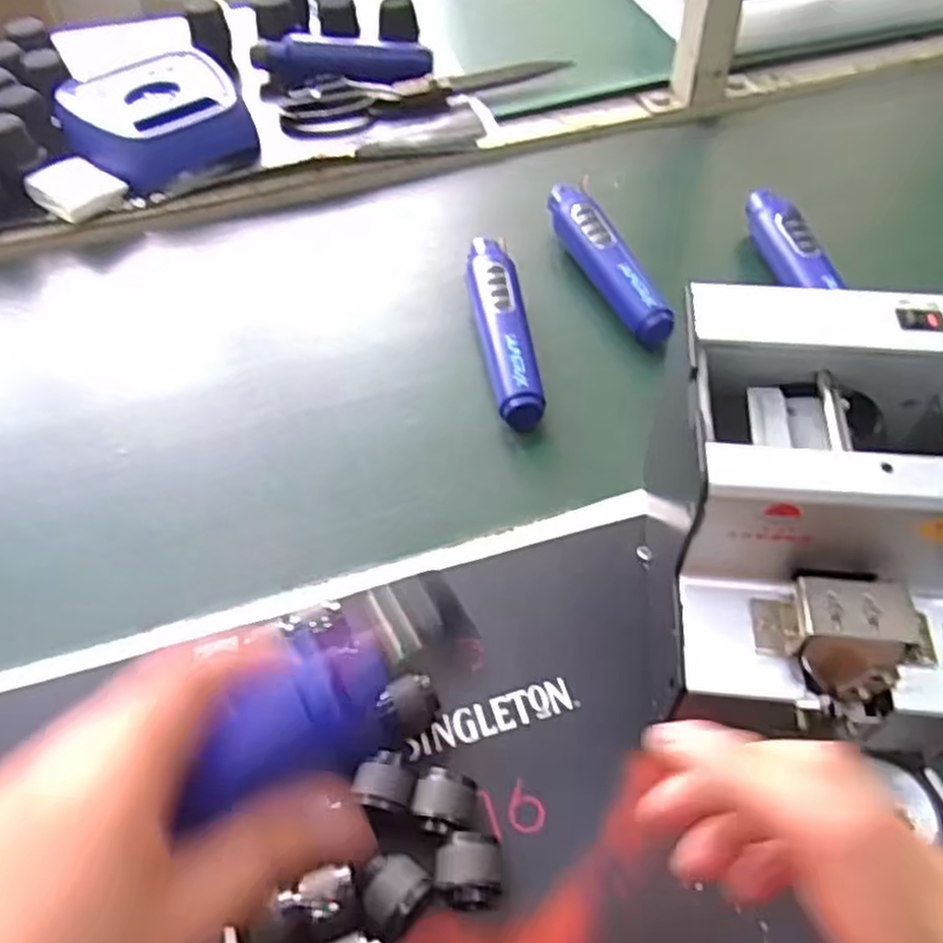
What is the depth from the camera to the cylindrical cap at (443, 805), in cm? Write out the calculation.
Opposite edges: (443, 767), (443, 835)
Real size across the line of sight ≈ 3.1 cm
Apparent size = 835 − 767 = 68 px
Focal length ≈ 790 px
Distance = focal length × real size ÷ apparent size = 790 × 3.1 ÷ 68 = 36.0 cm
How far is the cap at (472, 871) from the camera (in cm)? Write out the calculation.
Opposite edges: (466, 830), (467, 911)
Real size across the line of sight ≈ 3.5 cm
Apparent size = √((467 − 466)² + (911 − 830)²) = 81 px
Distance = focal length × real size ÷ apparent size = 790 × 3.5 ÷ 81 = 34.1 cm
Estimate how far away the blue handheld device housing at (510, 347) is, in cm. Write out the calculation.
Opposite edges: (482, 237), (526, 433)
Real size across the line of sight ≈ 14.4 cm
Apparent size = √((526 − 482)² + (433 − 237)²) = 201 px
Distance = focal length × real size ÷ apparent size = 790 × 14.4 ÷ 201 = 56.6 cm
